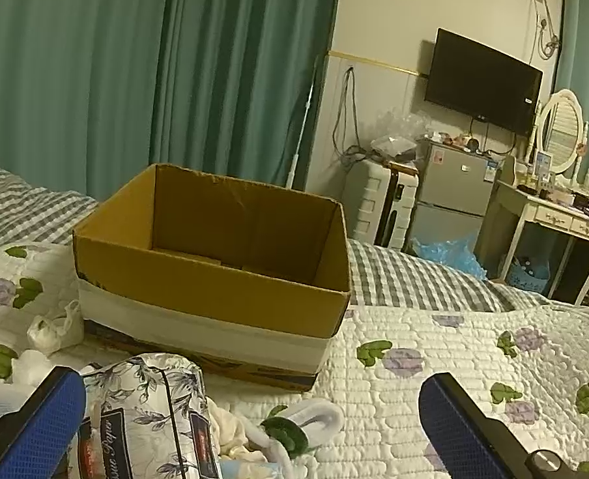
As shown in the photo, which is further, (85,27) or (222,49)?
(222,49)

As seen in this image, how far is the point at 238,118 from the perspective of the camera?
2.225m

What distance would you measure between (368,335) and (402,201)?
5.072 ft

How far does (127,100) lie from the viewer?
173.1cm

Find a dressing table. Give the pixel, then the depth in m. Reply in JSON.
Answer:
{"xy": [554, 215], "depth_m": 1.867}

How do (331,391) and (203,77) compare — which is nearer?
(331,391)

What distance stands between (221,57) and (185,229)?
1936mm

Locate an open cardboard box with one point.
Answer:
(212,261)

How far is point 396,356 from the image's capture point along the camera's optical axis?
0.398 m

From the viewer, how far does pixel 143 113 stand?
6.499 feet

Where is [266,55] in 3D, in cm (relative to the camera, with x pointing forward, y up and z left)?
(208.5, 103.5, 14.0)

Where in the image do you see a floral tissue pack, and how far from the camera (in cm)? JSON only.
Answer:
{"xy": [144, 461], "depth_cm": 17.0}

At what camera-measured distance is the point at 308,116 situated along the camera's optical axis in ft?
7.192

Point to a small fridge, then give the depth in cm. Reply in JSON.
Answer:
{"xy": [450, 195], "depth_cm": 189.2}

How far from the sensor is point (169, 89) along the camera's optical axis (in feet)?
6.786

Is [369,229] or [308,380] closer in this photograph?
[308,380]

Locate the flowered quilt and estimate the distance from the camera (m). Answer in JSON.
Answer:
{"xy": [384, 437], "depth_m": 0.304}

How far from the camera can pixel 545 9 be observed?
1.900 meters

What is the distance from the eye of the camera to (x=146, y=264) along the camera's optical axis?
0.928ft

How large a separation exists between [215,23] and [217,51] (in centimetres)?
17.0

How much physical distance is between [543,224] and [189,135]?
6.749ft

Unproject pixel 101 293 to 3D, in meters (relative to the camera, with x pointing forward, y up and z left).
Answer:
(0.298, -0.044, 0.156)
